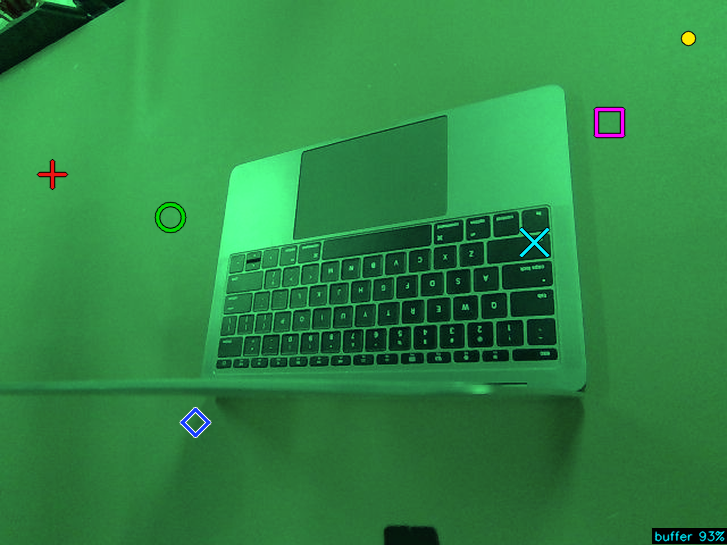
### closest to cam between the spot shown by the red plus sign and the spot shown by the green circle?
The spot shown by the green circle.

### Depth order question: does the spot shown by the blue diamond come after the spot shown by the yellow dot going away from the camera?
Yes.

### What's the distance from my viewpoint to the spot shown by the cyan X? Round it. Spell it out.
Thirty-four centimetres.

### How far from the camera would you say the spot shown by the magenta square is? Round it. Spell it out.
Thirty-five centimetres.

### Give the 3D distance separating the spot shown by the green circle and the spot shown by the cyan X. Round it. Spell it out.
Thirty-seven centimetres.

